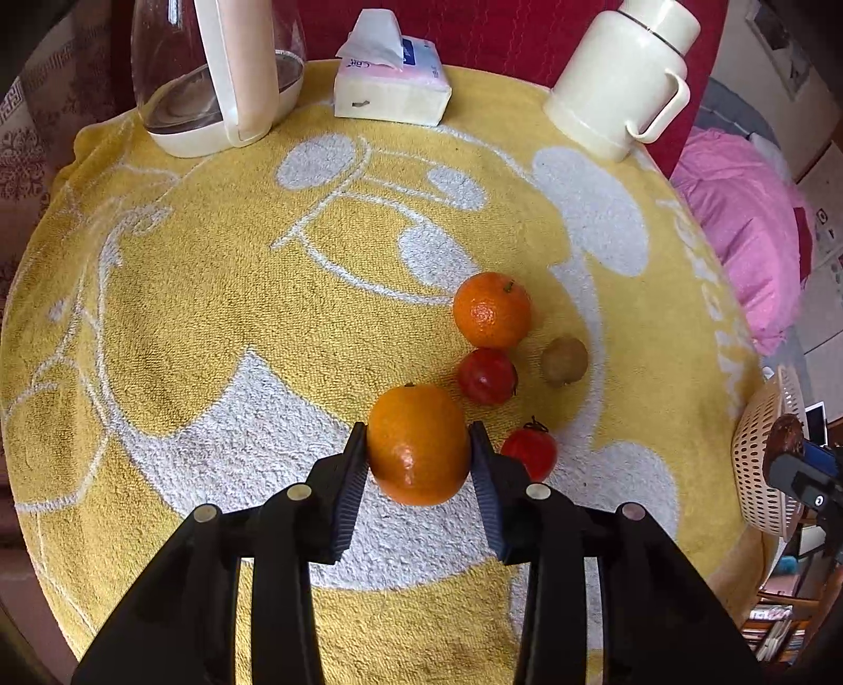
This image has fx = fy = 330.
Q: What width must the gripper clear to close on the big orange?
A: About 3.5 cm
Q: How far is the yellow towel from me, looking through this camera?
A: About 15.1 cm
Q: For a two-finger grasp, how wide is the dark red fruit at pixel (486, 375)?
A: About 2.9 cm
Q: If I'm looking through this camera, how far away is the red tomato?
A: About 13.5 cm
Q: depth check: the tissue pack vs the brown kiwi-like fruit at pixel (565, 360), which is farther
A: The tissue pack
